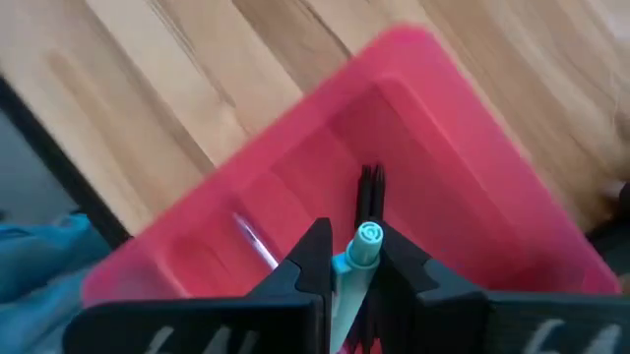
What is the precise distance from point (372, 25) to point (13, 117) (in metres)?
0.297

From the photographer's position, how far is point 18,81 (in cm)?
25.7

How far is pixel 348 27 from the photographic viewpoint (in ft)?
0.735

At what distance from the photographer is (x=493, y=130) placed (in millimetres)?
221

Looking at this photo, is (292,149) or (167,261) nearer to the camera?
(292,149)

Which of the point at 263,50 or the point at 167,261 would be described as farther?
the point at 167,261

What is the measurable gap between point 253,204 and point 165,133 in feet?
0.290

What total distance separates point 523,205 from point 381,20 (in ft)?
0.536

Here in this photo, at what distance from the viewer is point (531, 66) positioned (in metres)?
0.214

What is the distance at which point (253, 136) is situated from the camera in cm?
24.0

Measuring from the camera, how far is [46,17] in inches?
9.77

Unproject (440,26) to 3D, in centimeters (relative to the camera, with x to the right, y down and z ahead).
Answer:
(8.2, -10.4, 21.8)

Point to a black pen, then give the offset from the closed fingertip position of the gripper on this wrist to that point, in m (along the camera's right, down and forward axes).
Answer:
[371,187], offset (0.025, -0.012, 0.120)

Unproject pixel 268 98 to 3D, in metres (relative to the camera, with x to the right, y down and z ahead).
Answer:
(-0.039, -0.059, 0.236)

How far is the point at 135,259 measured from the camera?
262mm

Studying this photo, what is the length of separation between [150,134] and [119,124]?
0.027m

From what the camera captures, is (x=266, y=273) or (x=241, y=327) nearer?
(x=241, y=327)

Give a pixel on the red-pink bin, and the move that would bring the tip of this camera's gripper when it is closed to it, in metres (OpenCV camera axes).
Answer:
(296,129), offset (-0.029, -0.054, 0.126)

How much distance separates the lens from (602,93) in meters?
0.211
